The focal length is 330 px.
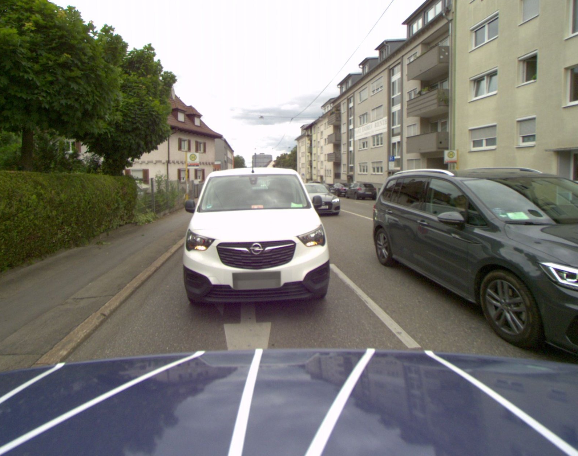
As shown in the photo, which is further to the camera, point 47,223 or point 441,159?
point 441,159

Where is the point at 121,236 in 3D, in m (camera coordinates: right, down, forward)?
(-4.97, 0.23, 9.44)

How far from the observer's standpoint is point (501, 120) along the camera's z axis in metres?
17.5

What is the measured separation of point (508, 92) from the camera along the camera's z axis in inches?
662

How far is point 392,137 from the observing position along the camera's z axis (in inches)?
1202

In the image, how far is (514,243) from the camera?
11.2ft

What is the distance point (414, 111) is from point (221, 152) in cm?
3680

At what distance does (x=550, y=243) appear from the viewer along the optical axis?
3334mm

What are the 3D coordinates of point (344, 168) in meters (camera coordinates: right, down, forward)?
(7.43, -8.33, 45.63)

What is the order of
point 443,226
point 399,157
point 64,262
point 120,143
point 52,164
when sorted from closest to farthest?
point 443,226 < point 64,262 < point 120,143 < point 52,164 < point 399,157

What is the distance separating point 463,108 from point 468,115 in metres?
0.77

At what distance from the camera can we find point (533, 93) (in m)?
15.4

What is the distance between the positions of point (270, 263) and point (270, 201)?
2203 mm

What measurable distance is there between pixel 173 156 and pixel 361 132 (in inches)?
850

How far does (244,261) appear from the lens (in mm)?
3568

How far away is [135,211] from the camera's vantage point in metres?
10.4

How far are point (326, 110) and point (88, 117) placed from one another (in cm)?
5524

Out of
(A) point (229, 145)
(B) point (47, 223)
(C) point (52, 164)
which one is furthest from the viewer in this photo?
(A) point (229, 145)

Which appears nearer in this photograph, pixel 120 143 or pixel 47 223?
pixel 47 223

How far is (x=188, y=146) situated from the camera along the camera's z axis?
101 ft

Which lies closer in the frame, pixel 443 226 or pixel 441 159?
pixel 443 226

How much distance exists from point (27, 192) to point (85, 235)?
2144mm

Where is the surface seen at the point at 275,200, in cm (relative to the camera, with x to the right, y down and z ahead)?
(-25, -48, 559)
